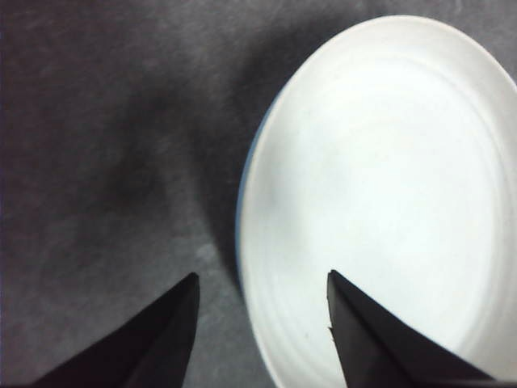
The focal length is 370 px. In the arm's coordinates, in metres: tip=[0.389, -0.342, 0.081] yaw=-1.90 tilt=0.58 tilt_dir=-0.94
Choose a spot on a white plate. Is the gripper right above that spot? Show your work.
White plate: pixel (380, 203)
Spot straight below the gripper: (229, 269)
Error right in the image ≈ 0.081 m
Error up in the image ≈ 0.033 m
Image right, in the arm's axes = (cos(yaw), sin(yaw)) = (cos(-1.90), sin(-1.90)) = (-0.323, -0.946)
Image up, in the arm's axes = (-sin(yaw), cos(yaw)) = (0.946, -0.323)
Move = error right × image right + error up × image up = 0.081 × (-0.323, -0.946) + 0.033 × (0.946, -0.323) = (0.005, -0.087) m
Goal = tip + move = (0.389, -0.342) + (0.005, -0.087) = (0.394, -0.429) m
Length of the move = √(0.005² + (-0.087)²) = 0.087 m
Lined up (within 0.02 m)? 0.087 ≥ 0.02, so no
